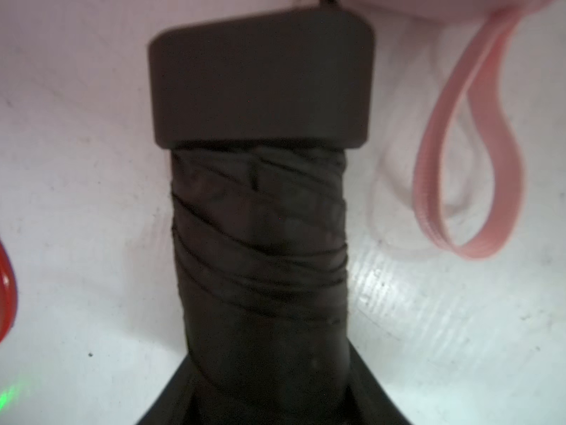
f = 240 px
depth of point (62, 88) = 74 mm
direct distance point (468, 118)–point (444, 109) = 8 mm
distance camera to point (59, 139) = 78 mm
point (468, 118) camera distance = 72 mm
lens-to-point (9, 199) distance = 84 mm
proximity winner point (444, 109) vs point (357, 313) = Point (444, 109)
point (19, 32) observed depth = 70 mm
